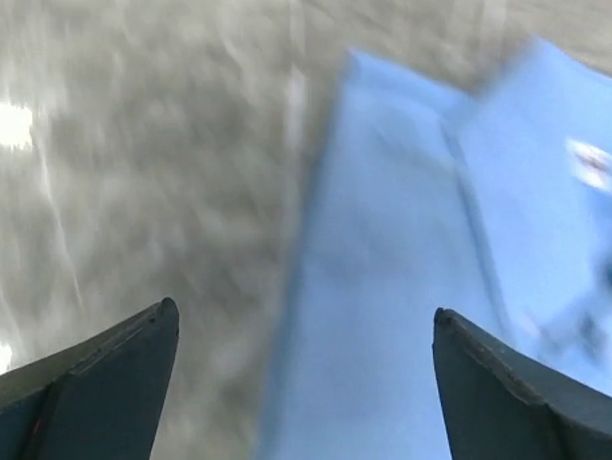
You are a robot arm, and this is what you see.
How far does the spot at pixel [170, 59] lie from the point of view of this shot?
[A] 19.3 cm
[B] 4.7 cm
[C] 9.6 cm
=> A
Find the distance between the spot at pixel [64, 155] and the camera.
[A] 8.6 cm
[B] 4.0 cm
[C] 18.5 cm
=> C
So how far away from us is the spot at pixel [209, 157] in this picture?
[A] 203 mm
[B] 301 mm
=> A
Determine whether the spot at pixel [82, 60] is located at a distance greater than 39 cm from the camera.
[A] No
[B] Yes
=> A
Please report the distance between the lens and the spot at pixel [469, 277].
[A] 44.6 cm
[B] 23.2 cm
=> B
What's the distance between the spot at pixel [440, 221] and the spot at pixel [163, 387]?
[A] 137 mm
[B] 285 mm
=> A
